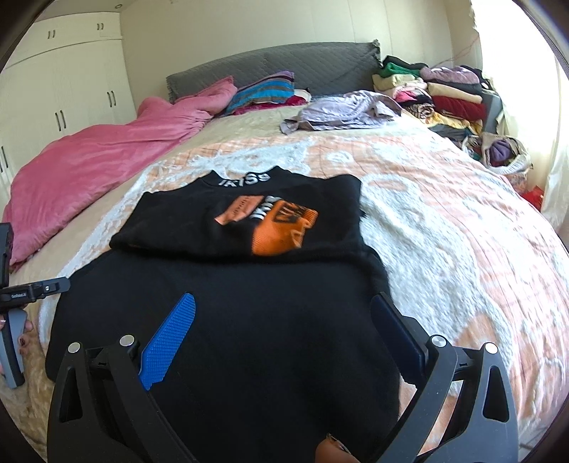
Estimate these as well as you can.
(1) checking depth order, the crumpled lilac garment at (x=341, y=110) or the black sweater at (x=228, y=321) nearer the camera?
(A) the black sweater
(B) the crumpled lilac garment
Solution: A
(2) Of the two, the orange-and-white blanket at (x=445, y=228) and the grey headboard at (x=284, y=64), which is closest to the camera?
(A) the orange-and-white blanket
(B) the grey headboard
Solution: A
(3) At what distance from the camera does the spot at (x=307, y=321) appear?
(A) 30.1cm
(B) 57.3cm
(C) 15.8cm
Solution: C
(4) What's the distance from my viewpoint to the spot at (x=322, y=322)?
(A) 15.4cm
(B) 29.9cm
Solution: A
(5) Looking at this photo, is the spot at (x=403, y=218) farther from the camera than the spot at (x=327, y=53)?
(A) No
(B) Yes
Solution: A
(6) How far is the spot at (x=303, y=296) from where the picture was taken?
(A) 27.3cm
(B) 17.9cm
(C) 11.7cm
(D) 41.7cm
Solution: B
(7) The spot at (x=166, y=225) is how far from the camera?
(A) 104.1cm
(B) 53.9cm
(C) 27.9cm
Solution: C
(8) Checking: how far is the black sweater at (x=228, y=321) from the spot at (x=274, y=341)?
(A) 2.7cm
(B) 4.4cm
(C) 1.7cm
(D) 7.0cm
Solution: B
